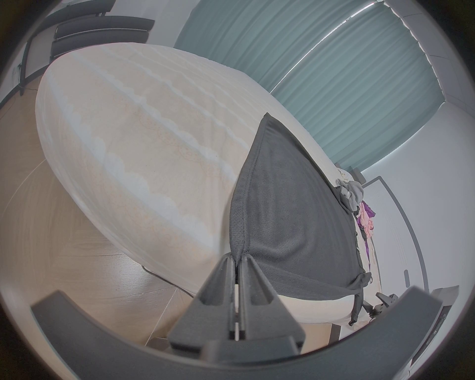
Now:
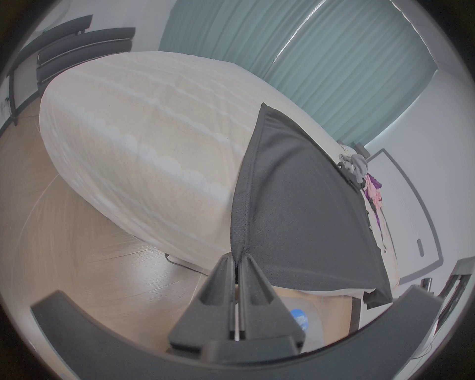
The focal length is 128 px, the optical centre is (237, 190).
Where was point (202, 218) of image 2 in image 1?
[171, 254]
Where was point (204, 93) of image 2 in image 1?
[203, 98]
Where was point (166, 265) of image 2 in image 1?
[141, 273]
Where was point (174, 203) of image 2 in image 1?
[139, 231]
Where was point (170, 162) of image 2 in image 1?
[138, 181]
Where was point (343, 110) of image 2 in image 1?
[344, 134]
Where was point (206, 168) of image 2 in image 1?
[182, 193]
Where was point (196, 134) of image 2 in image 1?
[179, 147]
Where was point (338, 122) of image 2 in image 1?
[337, 145]
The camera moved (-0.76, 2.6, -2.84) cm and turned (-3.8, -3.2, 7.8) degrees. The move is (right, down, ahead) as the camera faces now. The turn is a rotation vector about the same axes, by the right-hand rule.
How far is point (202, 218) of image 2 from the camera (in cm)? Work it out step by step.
In image 1: (171, 254)
Lens distortion: too large to triangulate
Depth by eye ≈ 13.2 cm
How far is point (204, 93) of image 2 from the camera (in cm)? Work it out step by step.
In image 1: (203, 98)
Lens distortion: too large to triangulate
Depth by eye ≈ 22.4 cm
